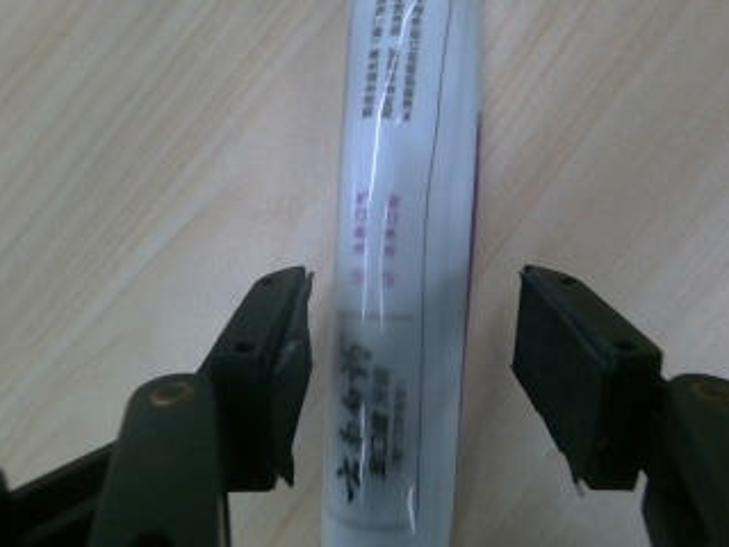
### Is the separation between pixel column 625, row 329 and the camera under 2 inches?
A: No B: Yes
A

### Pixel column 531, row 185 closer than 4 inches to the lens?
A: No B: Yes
A

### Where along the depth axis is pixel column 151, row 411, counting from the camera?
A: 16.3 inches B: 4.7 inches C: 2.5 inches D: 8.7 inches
C

